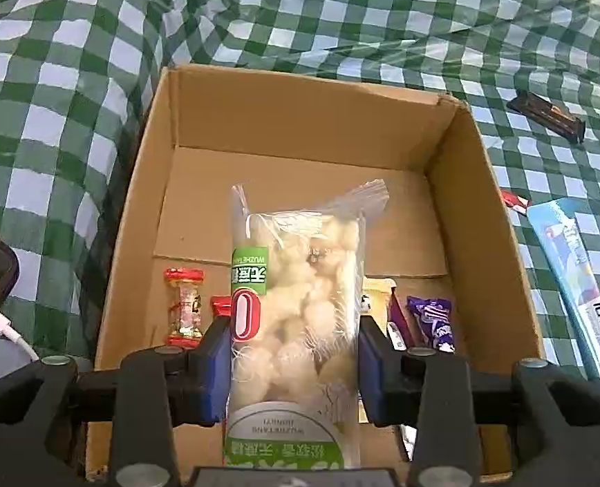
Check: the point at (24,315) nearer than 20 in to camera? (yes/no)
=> Yes.
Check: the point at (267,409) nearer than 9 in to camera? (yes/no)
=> Yes.
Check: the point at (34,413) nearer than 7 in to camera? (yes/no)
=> Yes.
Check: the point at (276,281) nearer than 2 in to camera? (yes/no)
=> No.
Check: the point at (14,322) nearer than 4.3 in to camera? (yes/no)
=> No.
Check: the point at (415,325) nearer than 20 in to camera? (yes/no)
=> Yes.
